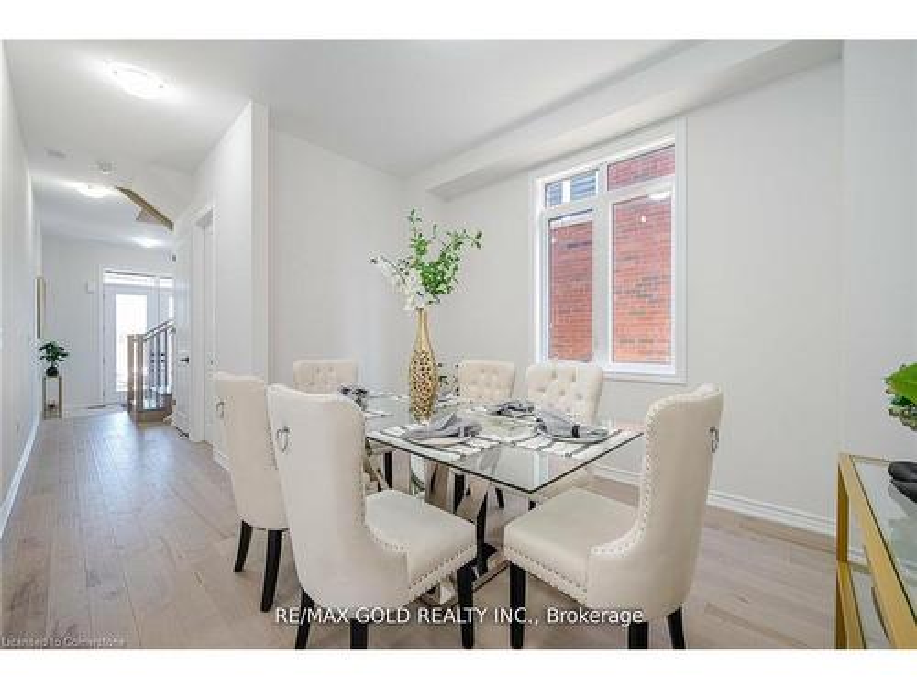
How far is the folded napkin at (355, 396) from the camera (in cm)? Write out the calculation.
Opposite edges: (340, 388), (367, 407)
Physical span ≈ 19.0 cm
Span in the image = √((367 − 340)² + (407 − 388)²) = 33 px
Focal length ≈ 390 px
Distance from the camera = focal length × physical span / span in the image = 390 × 19.0 / 33 = 224.5 cm
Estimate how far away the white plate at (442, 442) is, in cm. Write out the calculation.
Opposite edges: (409, 441), (469, 440)
Physical span ≈ 22.2 cm
Span in the image = √((469 − 409)² + (441 − 440)²) = 60 px
Distance from the camera = focal length × physical span / span in the image = 390 × 22.2 / 60 = 144.3 cm
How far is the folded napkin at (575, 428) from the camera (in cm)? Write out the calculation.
Opposite edges: (534, 414), (607, 438)
Physical span ≈ 30.1 cm
Span in the image = √((607 − 534)² + (438 − 414)²) = 77 px
Distance from the camera = focal length × physical span / span in the image = 390 × 30.1 / 77 = 152.5 cm
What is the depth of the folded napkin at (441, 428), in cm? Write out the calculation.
Opposite edges: (402, 433), (480, 427)
Physical span ≈ 30.0 cm
Span in the image = √((480 − 402)² + (433 − 427)²) = 78 px
Distance from the camera = focal length × physical span / span in the image = 390 × 30.0 / 78 = 150.0 cm
